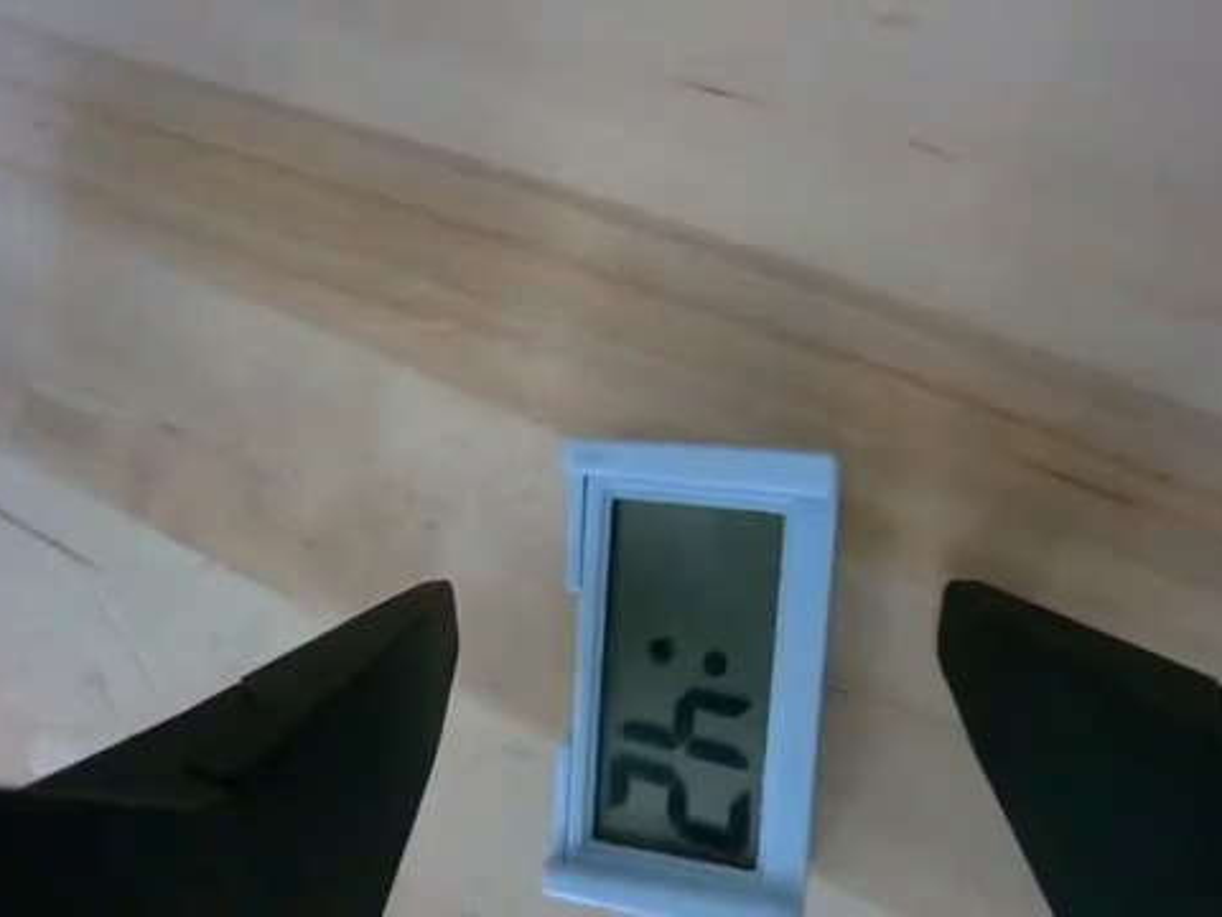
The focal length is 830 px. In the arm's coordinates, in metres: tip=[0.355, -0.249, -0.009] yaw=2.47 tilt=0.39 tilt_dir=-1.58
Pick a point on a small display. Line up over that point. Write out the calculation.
Small display: at (693, 569)
Going straight down, the gripper lands at: (707, 610)
Offset right in the image ≈ 0.000 m
Offset up in the image ≈ 0.006 m
Image right, in the arm's axes = (cos(yaw), sin(yaw)) = (cos(2.47), sin(2.47)) = (-0.783, 0.622)
Image up, in the arm's axes = (-sin(yaw), cos(yaw)) = (-0.622, -0.783)
Move = offset right * image right + offset up * image up = 0.000 * (-0.783, 0.622) + 0.006 * (-0.622, -0.783) = (-0.004, -0.005) m
Goal = tip + move = (0.355, -0.249) + (-0.004, -0.005) = (0.351, -0.254) m
Distance to move = sqrt((-0.004)^2 + (-0.005)^2) = 0.006 m
Lined up already (within 0.02 m)? 0.006 < 0.02, so yes
